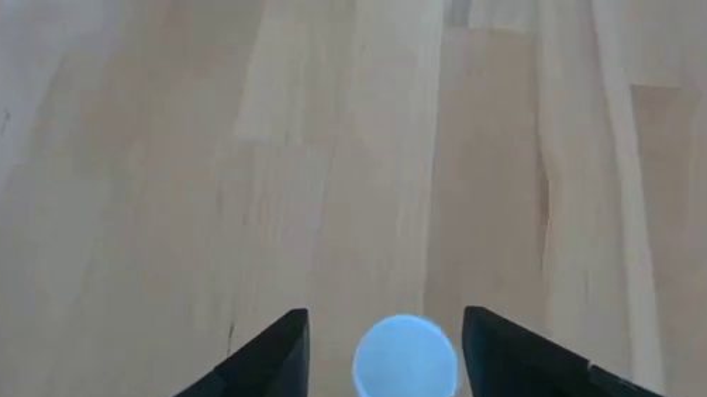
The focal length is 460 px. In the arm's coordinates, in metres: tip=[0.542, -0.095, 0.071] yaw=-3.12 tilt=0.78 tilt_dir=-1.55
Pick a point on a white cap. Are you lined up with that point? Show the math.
White cap: at (404, 358)
Where the gripper would land if lowered vertically: (387, 337)
Error right in the picture ≈ 0.004 m
Error up in the picture ≈ -0.005 m
Picture right, in the arm's axes = (cos(yaw), sin(yaw)) = (cos(-3.12), sin(-3.12)) = (-1.000, -0.022)
Picture up, in the arm's axes = (-sin(yaw), cos(yaw)) = (0.022, -1.000)
Move = error right × picture right + error up × picture up = 0.004 × (-1.000, -0.022) + (-0.005) × (0.022, -1.000) = (-0.004, 0.005) m
New position = tip + move = (0.542, -0.095) + (-0.004, 0.005) = (0.538, -0.090) m
Length of the move = √((-0.004)² + 0.005²) = 0.006 m
Lined up (within 0.02 m)? 0.006 < 0.02, so yes
